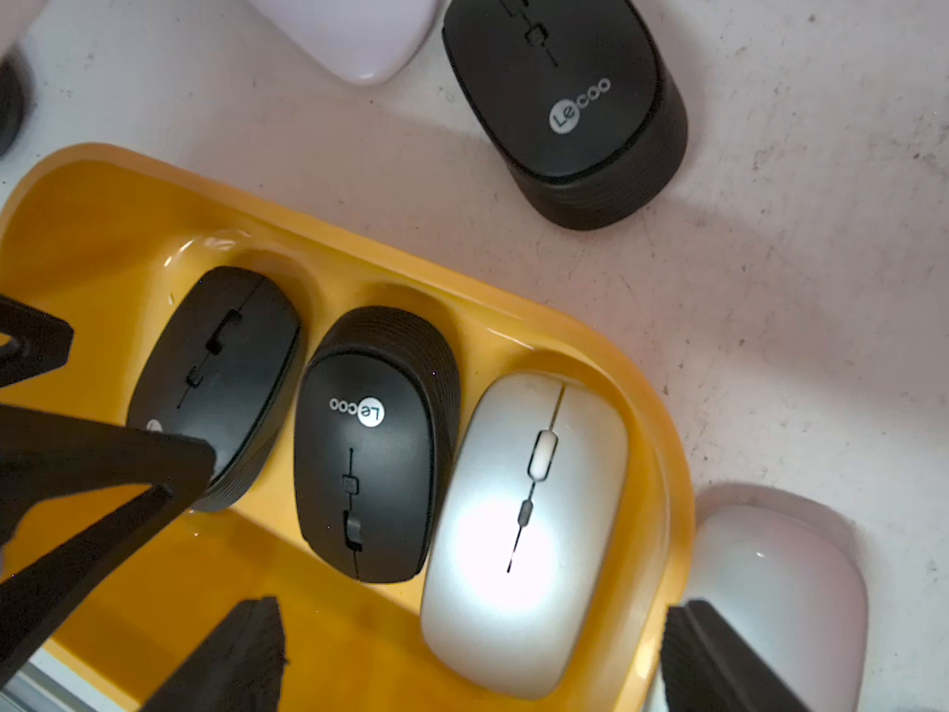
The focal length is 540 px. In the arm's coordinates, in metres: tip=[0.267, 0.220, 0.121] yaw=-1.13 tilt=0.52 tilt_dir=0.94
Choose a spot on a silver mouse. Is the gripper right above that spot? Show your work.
Silver mouse: pixel (521, 552)
Going straight down, the gripper lands at: (560, 487)
Gap right in the picture: about -0.012 m
Gap up in the picture: about -0.022 m
Picture right, in the arm's axes = (cos(yaw), sin(yaw)) = (cos(-1.13), sin(-1.13)) = (0.427, -0.904)
Picture up, in the arm's axes = (-sin(yaw), cos(yaw)) = (0.904, 0.427)
Move = gap right * picture right + gap up * picture up = -0.012 * (0.427, -0.904) + (-0.022) * (0.904, 0.427) = (-0.025, 0.001) m
Target = tip + move = (0.267, 0.220) + (-0.025, 0.001) = (0.242, 0.221) m
Distance to move = sqrt((-0.025)^2 + 0.001^2) = 0.025 m
Lined up (within 0.02 m)? 0.025 >= 0.02, so no
